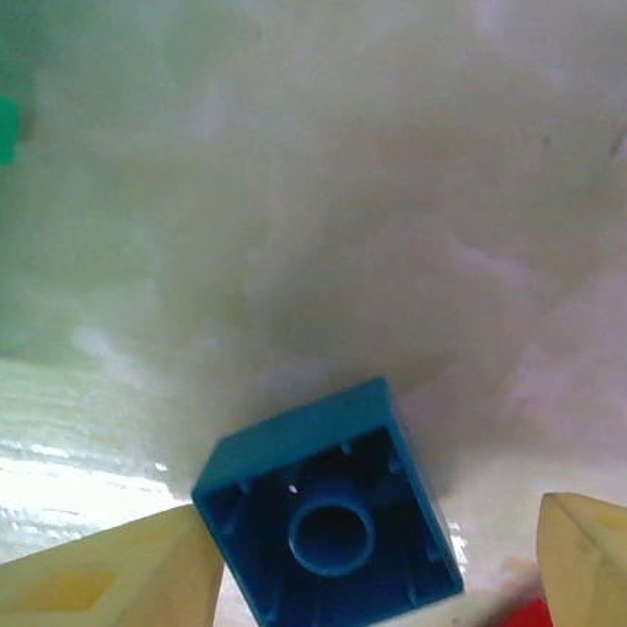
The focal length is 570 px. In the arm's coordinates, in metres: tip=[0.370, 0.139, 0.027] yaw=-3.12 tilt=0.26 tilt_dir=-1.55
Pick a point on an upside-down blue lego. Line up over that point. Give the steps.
Upside-down blue lego: at (328, 536)
Spot straight below the gripper: (379, 524)
Error right in the picture ≈ -0.008 m
Error up in the picture ≈ -0.002 m
Picture right, in the arm's axes = (cos(yaw), sin(yaw)) = (cos(-3.12), sin(-3.12)) = (-1.000, -0.022)
Picture up, in the arm's axes = (-sin(yaw), cos(yaw)) = (0.022, -1.000)
Move = error right × picture right + error up × picture up = -0.008 × (-1.000, -0.022) + (-0.002) × (0.022, -1.000) = (0.008, 0.002) m
New position = tip + move = (0.370, 0.139) + (0.008, 0.002) = (0.378, 0.141) m
Distance to move = √(0.008² + 0.002²) = 0.008 m
Lined up already (within 0.02 m)? 0.008 < 0.02, so yes
